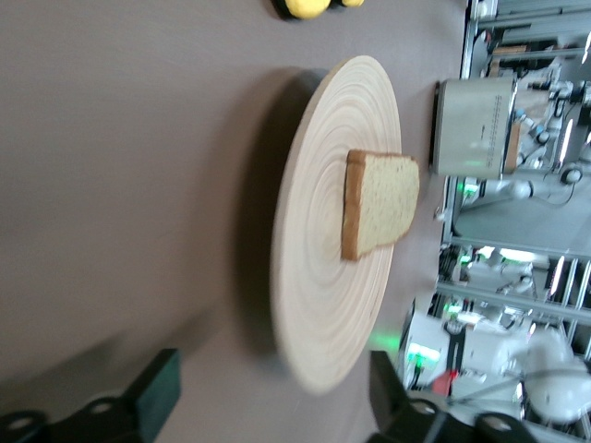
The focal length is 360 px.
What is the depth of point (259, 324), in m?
0.27
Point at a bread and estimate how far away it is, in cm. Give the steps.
Location: (382, 180)
Endpoints: (377, 247), (384, 153)
Size in pixels = √((384 − 377)² + (247 − 153)²) = 94 px
True size ≈ 10.4 cm
Distance from the camera = focal length × true size ÷ size in pixels = 360 × 10.4 ÷ 94 = 39.8 cm
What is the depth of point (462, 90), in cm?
88.8
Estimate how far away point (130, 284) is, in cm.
16.5
